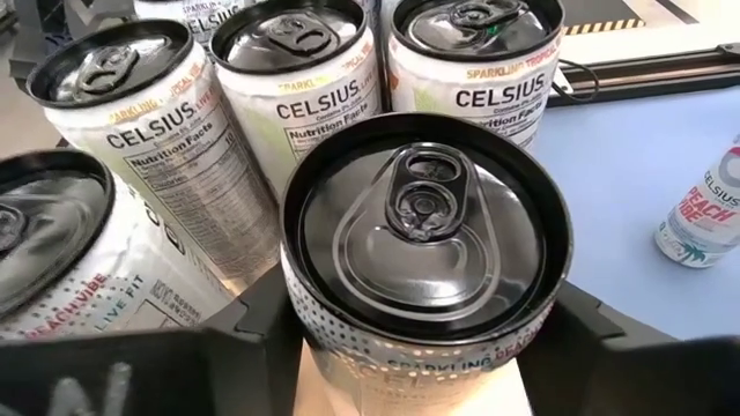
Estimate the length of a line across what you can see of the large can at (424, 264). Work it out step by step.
Physical size ≈ 5.3 cm
Edge pixels: (282, 264), (569, 264)
Size in pixels = 569 − 282 = 287 px
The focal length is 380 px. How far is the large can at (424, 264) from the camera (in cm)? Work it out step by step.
Distance = focal length × physical size ÷ size in pixels = 380 × 5.3 ÷ 287 = 7.0 cm
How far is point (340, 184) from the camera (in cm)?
8.3
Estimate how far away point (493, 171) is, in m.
0.086
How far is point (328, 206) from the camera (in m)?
0.079
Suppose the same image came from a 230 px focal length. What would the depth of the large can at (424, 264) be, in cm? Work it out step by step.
Distance = focal length × physical size ÷ size in pixels = 230 × 5.3 ÷ 287 = 4.2 cm
